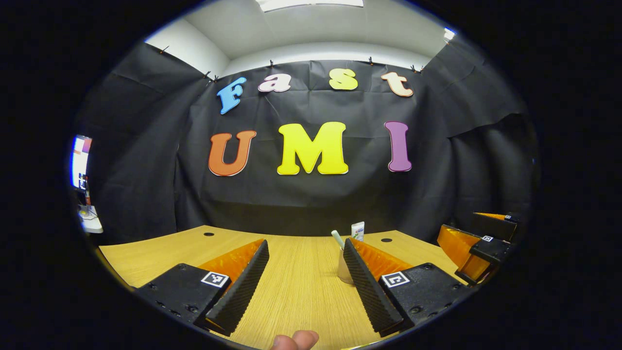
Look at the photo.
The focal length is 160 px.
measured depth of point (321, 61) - 25 inches
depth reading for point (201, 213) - 25 inches
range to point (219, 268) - 3 inches
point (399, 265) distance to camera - 3 inches
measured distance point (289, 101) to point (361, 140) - 15 inches
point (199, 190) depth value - 25 inches
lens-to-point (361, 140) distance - 24 inches
